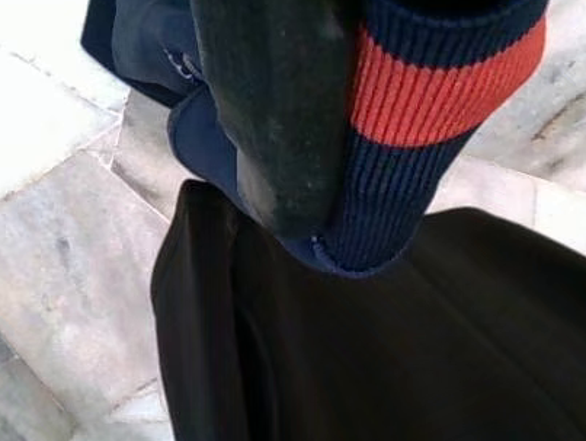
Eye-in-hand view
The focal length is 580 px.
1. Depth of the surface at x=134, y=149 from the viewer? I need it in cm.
67.9 cm
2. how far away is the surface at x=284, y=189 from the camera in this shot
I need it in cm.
7.2 cm
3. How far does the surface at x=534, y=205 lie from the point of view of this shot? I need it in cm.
77.9 cm
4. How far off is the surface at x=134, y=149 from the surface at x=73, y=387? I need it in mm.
346 mm
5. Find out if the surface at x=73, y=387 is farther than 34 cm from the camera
Yes
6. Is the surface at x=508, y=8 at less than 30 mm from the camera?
No
